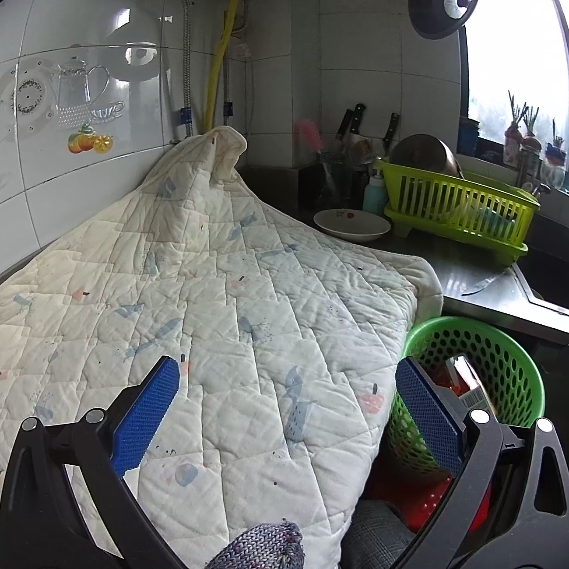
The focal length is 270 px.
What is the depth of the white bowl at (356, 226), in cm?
65.6
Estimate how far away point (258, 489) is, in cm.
17.3
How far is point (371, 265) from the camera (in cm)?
48.0
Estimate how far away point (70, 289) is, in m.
0.356
